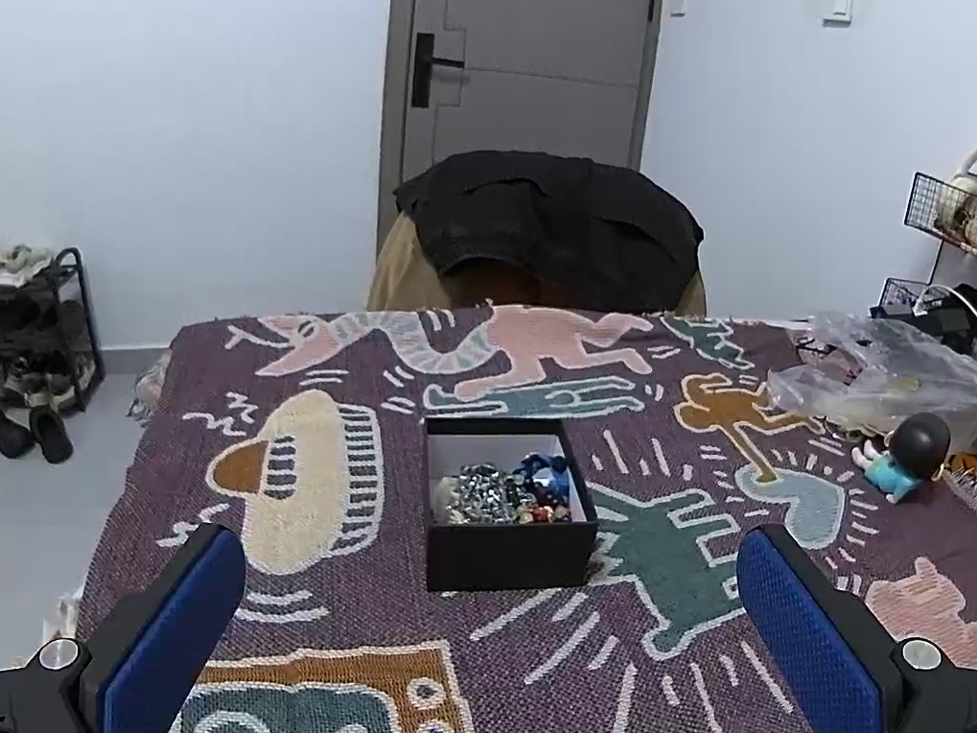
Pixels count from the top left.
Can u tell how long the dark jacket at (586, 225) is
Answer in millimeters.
485 mm.

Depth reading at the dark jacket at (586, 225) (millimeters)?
884 mm.

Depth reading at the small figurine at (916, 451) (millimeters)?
423 mm.

